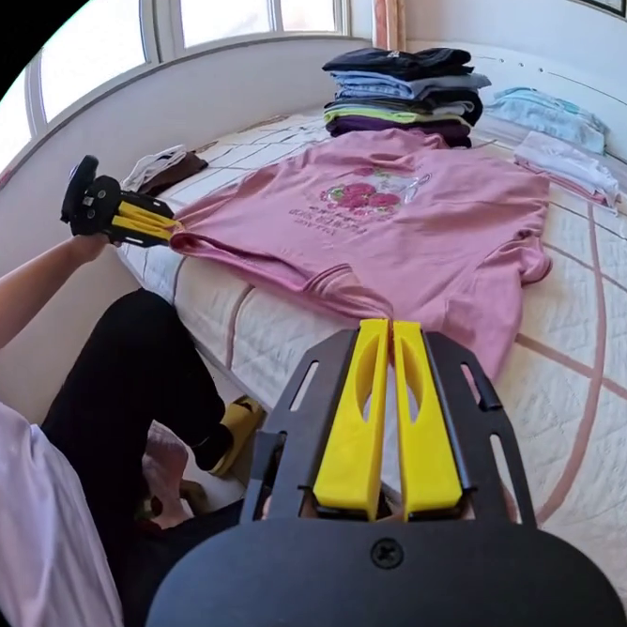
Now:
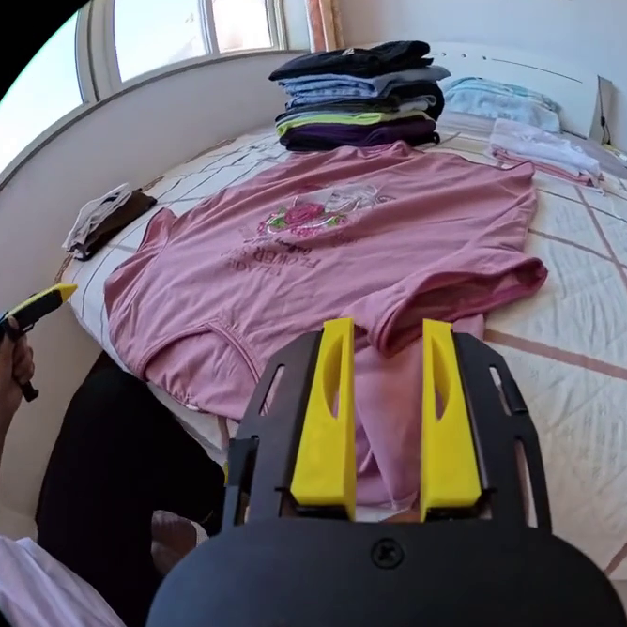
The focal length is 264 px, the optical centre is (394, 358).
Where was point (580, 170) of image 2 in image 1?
[596, 188]
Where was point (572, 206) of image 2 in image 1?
[574, 219]
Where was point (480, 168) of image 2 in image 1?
[496, 175]
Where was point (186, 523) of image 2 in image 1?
[183, 446]
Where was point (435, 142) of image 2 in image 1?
[467, 146]
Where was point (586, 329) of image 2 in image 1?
[535, 316]
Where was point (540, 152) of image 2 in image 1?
[561, 167]
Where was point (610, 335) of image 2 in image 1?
[560, 326]
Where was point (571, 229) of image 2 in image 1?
[562, 238]
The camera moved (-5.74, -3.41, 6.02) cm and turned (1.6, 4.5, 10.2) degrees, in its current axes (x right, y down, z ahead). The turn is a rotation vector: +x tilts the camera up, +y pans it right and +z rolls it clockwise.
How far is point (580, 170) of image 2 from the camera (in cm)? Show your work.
Match in image 1: (596, 188)
Lens distortion: too large to triangulate
Depth ≈ 41.0 cm
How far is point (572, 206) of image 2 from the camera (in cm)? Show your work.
Match in image 1: (574, 219)
Lens distortion: too large to triangulate
Depth ≈ 36.2 cm
